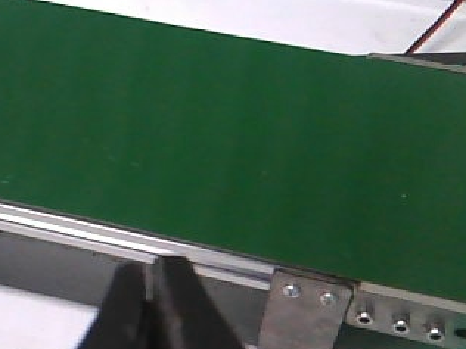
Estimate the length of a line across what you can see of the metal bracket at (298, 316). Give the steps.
Real span ≈ 3.3 cm
Edge pixels: (266, 308), (340, 327)
Apparent span = √((340 - 266)² + (327 - 308)²) = 76 px
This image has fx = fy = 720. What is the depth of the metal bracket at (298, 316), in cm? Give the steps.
Depth = focal length · real span / apparent span = 720 · 3.3 / 76 = 31.3 cm
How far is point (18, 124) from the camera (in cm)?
36.2
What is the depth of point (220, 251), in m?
0.315
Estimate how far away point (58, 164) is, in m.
0.344
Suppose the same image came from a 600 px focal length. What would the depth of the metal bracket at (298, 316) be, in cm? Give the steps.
Depth = focal length · real span / apparent span = 600 · 3.3 / 76 = 26.1 cm
